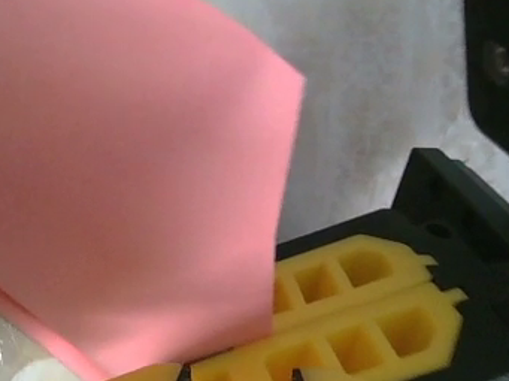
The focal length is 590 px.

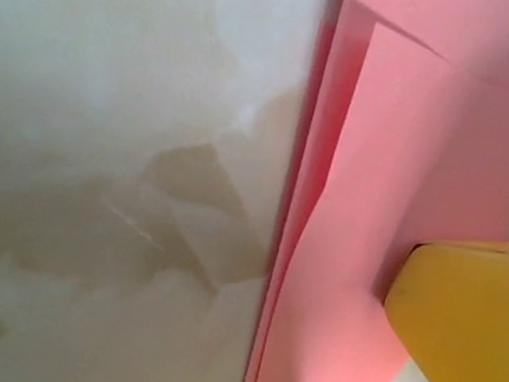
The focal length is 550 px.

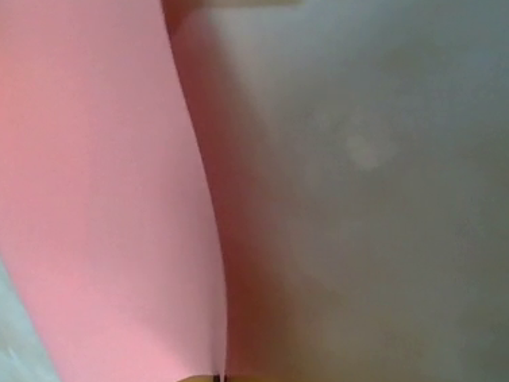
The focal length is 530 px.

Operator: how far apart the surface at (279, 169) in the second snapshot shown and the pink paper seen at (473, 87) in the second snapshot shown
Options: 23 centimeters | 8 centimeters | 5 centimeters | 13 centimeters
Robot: 5 centimeters
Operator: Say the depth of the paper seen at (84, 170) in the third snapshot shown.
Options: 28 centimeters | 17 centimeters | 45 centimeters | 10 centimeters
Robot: 10 centimeters
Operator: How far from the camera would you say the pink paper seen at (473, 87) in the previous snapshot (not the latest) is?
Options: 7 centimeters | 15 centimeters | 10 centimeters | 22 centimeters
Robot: 10 centimeters
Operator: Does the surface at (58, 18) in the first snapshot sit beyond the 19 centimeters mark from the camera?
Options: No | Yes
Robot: No
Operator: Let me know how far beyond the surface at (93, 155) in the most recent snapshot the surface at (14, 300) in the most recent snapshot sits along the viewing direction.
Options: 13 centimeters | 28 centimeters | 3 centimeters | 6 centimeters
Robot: 6 centimeters
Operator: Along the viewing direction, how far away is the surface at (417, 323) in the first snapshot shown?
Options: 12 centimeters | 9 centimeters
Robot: 12 centimeters
